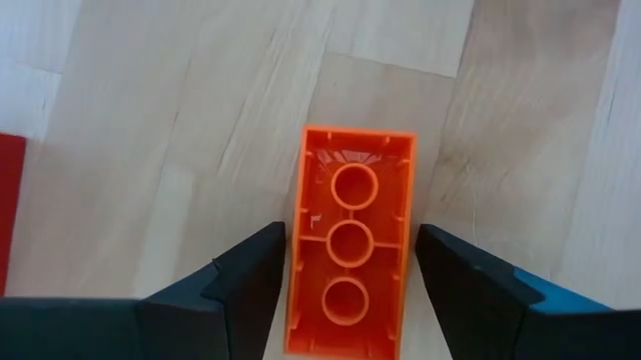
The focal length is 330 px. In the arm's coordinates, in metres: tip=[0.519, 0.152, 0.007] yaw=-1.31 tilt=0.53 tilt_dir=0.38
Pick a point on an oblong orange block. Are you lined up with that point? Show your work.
Oblong orange block: at (350, 256)
Spot straight below the gripper: (353, 239)
Offset right in the picture ≈ -0.001 m
Offset up in the picture ≈ -0.005 m
Picture right, in the arm's axes = (cos(yaw), sin(yaw)) = (cos(-1.31), sin(-1.31)) = (0.258, -0.966)
Picture up, in the arm's axes = (-sin(yaw), cos(yaw)) = (0.966, 0.258)
Move = offset right × picture right + offset up × picture up = -0.001 × (0.258, -0.966) + (-0.005) × (0.966, 0.258) = (-0.005, 0.000) m
Goal = tip + move = (0.519, 0.152) + (-0.005, 0.000) = (0.514, 0.152) m
Distance to move = √((-0.005)² + 0.000²) = 0.005 m
Lined up (within 0.02 m)? 0.005 < 0.02, so yes
